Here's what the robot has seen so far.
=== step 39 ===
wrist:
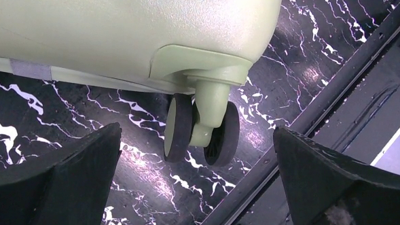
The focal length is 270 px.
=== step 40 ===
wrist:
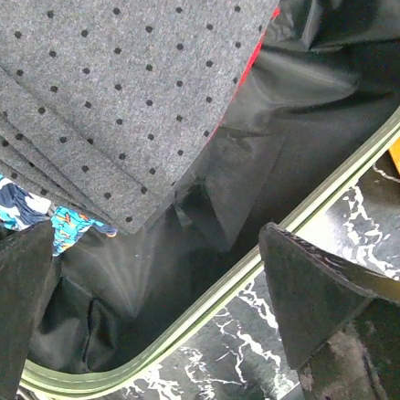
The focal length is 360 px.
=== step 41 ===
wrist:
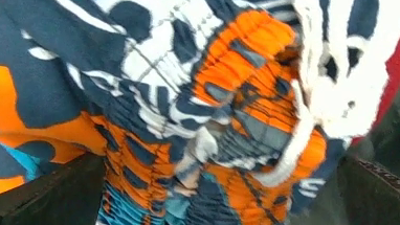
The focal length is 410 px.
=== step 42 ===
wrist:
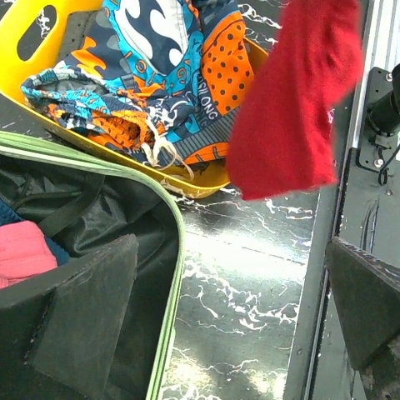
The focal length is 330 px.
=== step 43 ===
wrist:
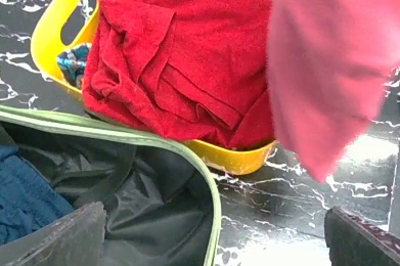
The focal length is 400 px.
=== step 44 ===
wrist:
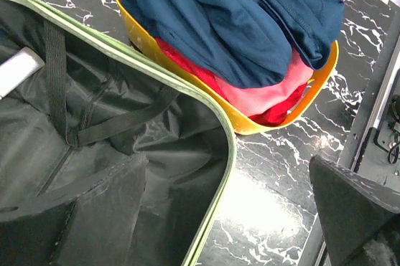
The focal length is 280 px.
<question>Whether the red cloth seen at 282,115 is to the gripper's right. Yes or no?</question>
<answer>yes</answer>
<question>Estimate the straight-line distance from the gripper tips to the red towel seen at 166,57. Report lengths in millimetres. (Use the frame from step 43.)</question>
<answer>roughly 305 mm</answer>
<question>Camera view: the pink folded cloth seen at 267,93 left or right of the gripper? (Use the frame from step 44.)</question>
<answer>right</answer>
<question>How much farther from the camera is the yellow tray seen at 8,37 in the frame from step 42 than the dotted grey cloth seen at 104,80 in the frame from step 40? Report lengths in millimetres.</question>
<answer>144 mm</answer>
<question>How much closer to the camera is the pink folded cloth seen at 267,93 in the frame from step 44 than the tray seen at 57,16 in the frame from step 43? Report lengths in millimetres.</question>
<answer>100 mm</answer>
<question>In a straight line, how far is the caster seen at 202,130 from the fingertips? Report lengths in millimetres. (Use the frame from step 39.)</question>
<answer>roughly 50 mm</answer>
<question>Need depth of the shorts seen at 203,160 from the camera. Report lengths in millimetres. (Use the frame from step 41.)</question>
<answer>roughly 120 mm</answer>
